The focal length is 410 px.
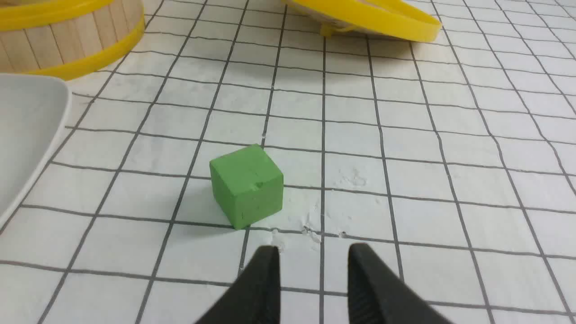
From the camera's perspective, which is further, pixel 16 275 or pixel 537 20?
pixel 537 20

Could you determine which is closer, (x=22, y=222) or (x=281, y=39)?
(x=22, y=222)

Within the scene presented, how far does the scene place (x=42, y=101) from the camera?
315mm

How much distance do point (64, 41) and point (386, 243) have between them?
1.010ft

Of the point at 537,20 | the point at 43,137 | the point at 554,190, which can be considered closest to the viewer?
the point at 43,137

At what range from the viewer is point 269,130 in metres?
0.338

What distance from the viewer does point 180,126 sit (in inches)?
13.09

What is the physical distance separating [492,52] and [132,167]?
0.408 meters

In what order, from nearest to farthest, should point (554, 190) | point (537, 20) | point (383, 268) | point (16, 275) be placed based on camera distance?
1. point (383, 268)
2. point (16, 275)
3. point (554, 190)
4. point (537, 20)

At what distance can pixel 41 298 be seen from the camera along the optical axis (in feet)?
0.723

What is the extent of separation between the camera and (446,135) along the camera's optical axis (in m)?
0.351

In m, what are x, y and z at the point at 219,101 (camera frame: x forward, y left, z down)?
(0.361, 0.068, -0.060)

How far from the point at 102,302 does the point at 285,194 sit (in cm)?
12.9

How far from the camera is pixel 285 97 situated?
37.4 cm

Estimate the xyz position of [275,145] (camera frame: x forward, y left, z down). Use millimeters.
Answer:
(324, 17, -19)

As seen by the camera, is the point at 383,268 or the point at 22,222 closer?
the point at 383,268

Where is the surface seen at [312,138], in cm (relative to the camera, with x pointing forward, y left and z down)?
(33.4, -1.3, -2.6)

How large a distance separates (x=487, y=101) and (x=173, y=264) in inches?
12.68

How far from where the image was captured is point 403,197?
0.294 metres

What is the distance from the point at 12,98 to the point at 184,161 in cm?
14.7

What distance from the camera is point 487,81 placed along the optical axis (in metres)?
0.423

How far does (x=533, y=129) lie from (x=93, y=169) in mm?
365

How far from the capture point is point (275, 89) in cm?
38.2
